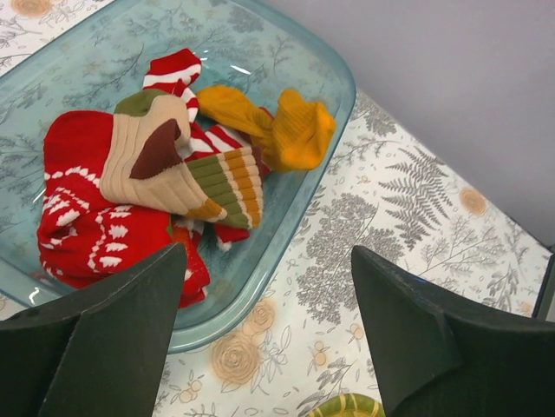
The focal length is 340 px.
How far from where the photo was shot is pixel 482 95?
16.43 inches

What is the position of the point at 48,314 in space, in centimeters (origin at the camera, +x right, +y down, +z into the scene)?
(-4.8, 2.2, 7.2)

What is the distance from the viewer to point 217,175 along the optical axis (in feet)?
0.94

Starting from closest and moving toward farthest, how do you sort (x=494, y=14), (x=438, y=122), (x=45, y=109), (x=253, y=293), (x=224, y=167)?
(x=253, y=293) < (x=224, y=167) < (x=45, y=109) < (x=494, y=14) < (x=438, y=122)

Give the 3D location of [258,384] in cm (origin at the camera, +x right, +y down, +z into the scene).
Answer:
(-1.0, 14.5, 28.4)

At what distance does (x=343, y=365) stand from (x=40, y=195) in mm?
314

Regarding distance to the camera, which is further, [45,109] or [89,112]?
[45,109]

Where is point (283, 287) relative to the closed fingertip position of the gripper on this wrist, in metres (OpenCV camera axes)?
(0.013, 0.054, 0.177)

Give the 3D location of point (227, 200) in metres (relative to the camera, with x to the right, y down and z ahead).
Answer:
(-0.036, -0.009, 0.283)

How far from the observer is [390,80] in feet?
1.57

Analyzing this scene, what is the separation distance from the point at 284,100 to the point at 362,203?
0.15 meters

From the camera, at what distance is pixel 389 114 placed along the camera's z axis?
48.9 cm

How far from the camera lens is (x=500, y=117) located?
0.42 meters

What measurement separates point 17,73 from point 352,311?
41.7 centimetres

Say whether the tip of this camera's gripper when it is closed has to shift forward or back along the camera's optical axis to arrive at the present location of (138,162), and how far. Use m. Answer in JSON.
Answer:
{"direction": "forward", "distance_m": 0.076}

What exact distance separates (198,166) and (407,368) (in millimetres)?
229

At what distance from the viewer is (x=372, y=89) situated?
1.646ft

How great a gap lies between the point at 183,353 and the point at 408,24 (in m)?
0.45

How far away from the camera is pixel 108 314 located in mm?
83

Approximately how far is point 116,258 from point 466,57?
0.44 m

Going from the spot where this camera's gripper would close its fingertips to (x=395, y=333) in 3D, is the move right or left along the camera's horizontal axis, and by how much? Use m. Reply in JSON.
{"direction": "right", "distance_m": 0.036}

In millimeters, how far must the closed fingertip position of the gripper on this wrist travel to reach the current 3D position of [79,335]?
88

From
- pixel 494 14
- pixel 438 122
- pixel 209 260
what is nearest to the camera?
pixel 209 260

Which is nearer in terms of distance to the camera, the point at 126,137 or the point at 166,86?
the point at 126,137

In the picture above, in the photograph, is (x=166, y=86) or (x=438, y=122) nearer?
(x=166, y=86)

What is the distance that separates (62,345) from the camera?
0.213 ft

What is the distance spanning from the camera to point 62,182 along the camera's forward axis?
10.66 inches
